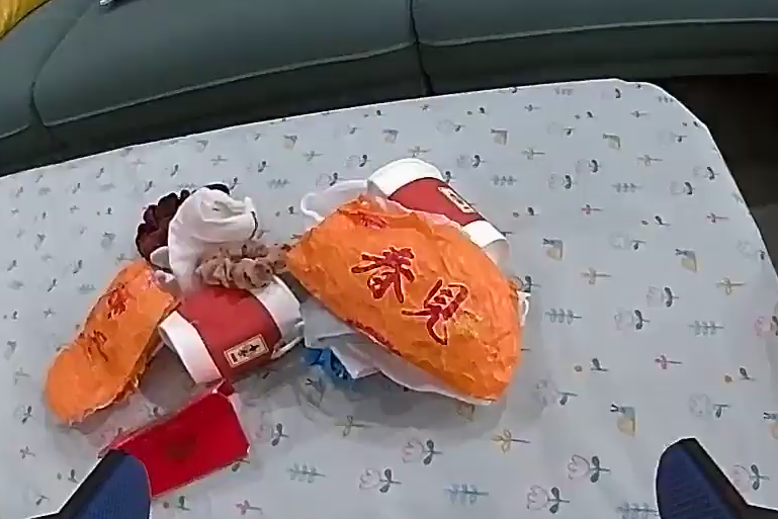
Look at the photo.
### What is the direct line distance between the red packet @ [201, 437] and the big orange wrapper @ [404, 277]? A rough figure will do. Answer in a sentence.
It comes to 17 cm.

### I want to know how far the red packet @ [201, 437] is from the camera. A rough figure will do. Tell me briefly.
Estimated at 38 cm.

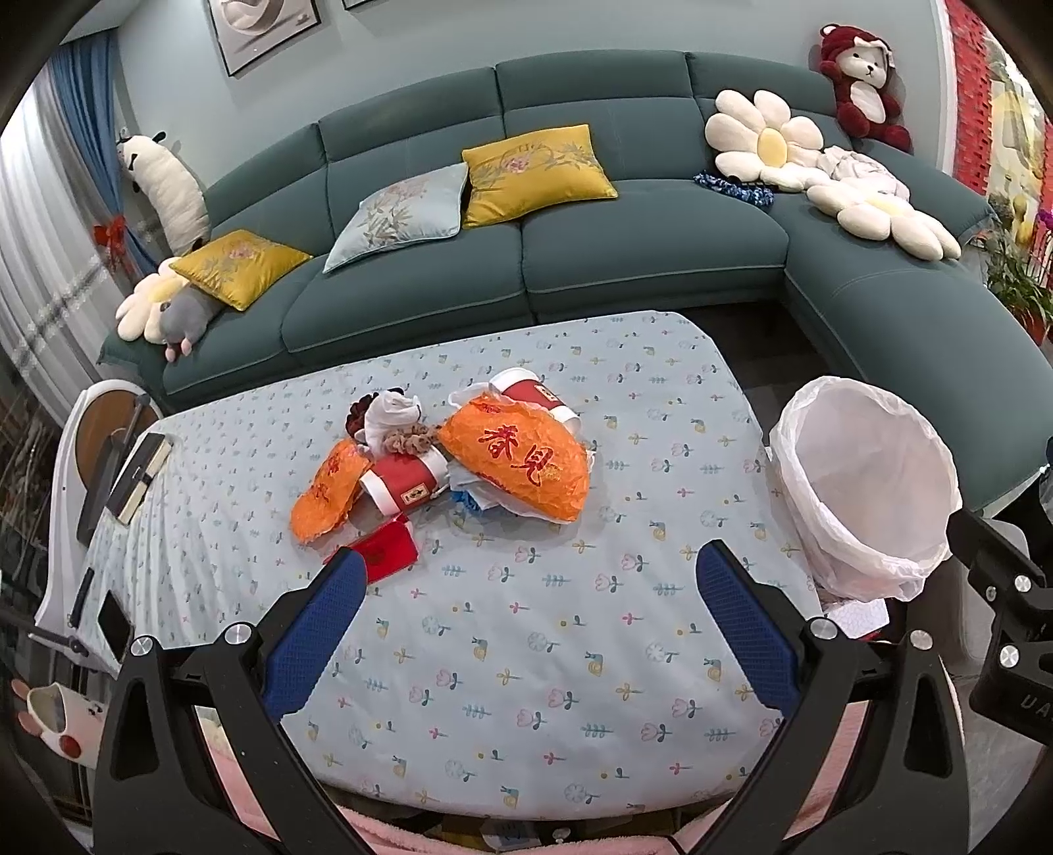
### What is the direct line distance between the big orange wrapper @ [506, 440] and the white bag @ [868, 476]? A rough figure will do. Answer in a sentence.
It comes to 50 cm.

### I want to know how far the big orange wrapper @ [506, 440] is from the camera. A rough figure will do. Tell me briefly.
Estimated at 36 cm.

